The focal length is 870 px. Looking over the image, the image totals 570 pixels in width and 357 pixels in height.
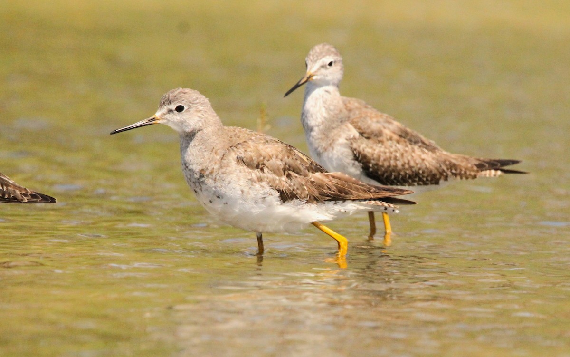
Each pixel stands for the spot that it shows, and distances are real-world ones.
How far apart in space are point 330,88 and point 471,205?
141 inches

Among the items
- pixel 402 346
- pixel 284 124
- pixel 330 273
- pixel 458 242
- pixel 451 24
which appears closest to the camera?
pixel 402 346

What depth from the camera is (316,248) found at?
13445 millimetres

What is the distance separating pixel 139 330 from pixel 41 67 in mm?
17778

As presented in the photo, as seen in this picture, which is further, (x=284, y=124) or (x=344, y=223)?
(x=284, y=124)

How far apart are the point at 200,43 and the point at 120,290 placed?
2008 cm

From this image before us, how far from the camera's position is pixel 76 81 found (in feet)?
79.7

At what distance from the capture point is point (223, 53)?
28219mm

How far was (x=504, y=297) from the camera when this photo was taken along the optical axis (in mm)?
10688

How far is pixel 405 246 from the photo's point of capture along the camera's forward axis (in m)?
13.8

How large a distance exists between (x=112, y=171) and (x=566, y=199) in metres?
8.94

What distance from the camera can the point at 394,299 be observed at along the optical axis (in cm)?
1051

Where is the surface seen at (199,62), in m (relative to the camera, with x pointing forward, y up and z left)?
(27.23, 3.65, 2.67)

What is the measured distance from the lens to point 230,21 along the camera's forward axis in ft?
106

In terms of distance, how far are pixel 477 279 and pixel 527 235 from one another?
3.23 m

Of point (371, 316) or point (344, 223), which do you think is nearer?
point (371, 316)

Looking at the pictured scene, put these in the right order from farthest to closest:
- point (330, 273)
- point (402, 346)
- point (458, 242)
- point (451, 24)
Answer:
point (451, 24), point (458, 242), point (330, 273), point (402, 346)

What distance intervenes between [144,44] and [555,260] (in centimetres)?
1879

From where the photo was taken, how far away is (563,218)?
1541 centimetres

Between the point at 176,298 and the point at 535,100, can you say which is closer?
the point at 176,298

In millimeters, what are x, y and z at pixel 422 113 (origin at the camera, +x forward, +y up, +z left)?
(23672, 1774, -3762)

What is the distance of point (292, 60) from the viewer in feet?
92.4

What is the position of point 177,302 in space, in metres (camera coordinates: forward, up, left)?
(9.88, -1.41, 1.22)
